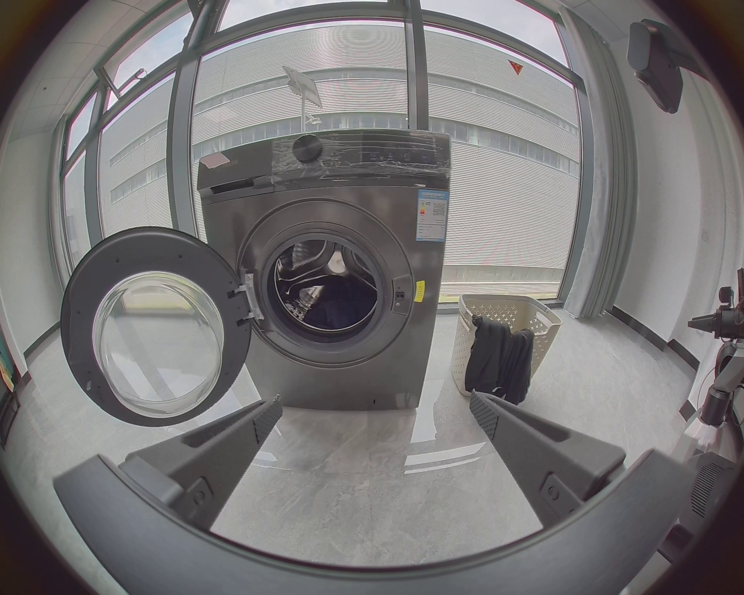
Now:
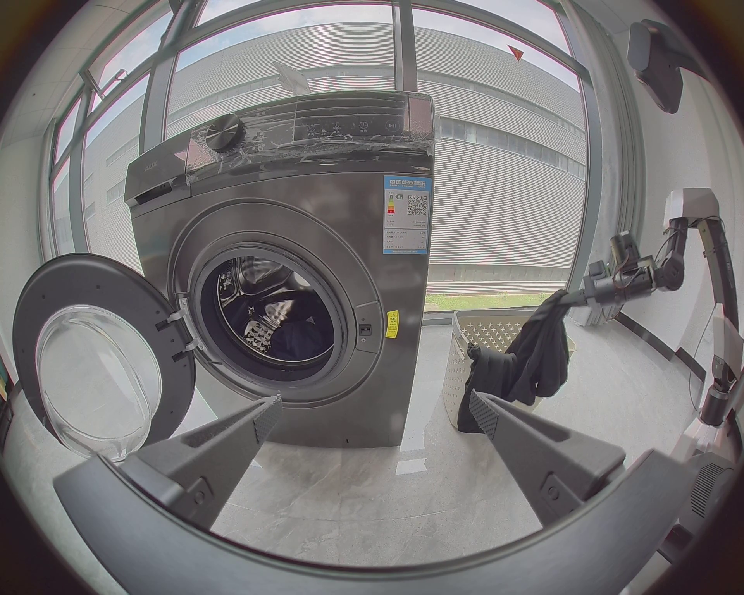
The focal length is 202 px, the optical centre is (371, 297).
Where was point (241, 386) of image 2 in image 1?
[287, 351]
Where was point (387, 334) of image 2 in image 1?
[415, 299]
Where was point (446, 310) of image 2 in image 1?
[452, 302]
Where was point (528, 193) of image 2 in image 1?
[525, 196]
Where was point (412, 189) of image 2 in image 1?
[436, 198]
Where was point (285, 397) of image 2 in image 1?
[324, 361]
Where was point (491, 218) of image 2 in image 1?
[491, 219]
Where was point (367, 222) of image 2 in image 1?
[406, 219]
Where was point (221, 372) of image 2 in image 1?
[271, 340]
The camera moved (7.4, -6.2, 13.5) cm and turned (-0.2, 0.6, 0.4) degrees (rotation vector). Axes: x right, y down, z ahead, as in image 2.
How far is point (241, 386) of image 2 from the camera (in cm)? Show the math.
In image 1: (287, 351)
Lens distortion: too large to triangulate
Depth: about 42.1 cm
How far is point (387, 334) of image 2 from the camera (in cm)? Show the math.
In image 1: (415, 299)
Lens distortion: small
Corrected for the turn = (415, 299) rotated by (0.2, -0.6, -0.4) degrees = (413, 298)
Parallax in y = 298 - 334 = -36 px
Pixels from centre = 298 - 297 = 1 px
Depth = (focal length * move down - pixels from centre * move ahead) / parallax = (202 * (-6.2) - 1 * 13.5) / (-36) = (-1252.4 - 13.5) / (-36) = -1265.9 / (-36) = 35.2 cm
